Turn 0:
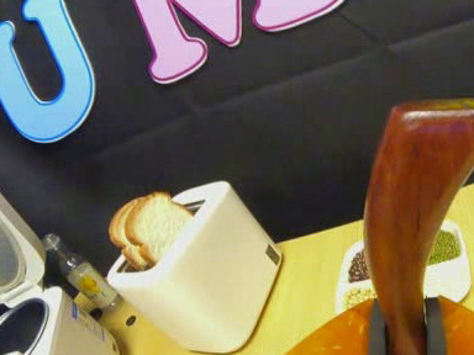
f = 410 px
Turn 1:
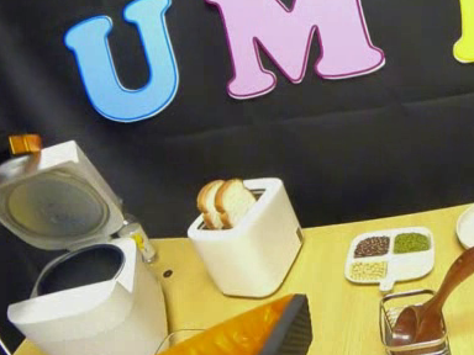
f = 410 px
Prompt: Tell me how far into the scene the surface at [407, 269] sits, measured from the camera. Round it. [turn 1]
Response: 62 cm

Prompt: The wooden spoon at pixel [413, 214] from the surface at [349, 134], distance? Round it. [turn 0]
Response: 58 cm

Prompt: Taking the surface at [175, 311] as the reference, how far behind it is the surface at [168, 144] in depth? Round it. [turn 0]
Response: 29 cm

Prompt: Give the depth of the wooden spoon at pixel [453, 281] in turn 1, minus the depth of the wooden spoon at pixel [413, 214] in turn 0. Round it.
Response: 27 cm

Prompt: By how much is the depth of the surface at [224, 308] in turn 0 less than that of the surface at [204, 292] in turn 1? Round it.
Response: 33 cm

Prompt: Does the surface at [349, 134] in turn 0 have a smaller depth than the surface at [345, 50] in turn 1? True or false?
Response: true

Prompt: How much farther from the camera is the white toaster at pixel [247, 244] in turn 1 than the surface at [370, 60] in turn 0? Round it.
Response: 10 cm

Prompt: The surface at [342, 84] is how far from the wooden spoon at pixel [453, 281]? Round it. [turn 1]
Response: 59 cm

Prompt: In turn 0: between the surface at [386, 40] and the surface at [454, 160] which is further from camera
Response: the surface at [386, 40]

